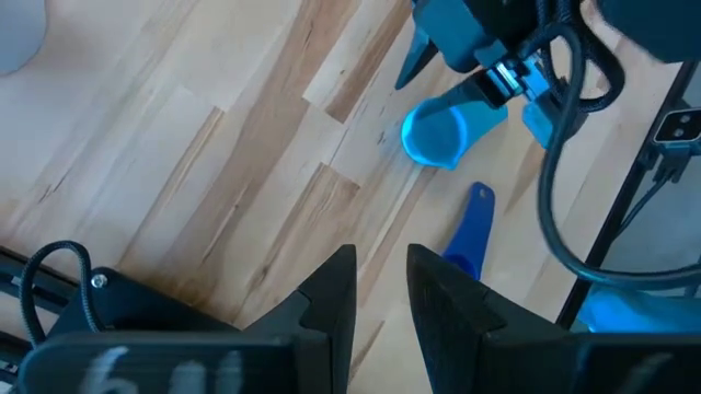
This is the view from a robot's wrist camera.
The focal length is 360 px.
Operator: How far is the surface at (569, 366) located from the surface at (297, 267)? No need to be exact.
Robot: 29 centimeters
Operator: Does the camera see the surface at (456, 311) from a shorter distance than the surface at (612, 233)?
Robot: yes
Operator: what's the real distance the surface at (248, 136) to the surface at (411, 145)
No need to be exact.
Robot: 14 centimeters
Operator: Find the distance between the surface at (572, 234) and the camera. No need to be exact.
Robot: 40 centimeters
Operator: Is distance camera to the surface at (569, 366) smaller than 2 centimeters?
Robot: no
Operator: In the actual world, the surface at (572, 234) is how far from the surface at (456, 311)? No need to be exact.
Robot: 40 centimeters
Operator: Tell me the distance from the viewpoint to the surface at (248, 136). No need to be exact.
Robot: 30 centimeters
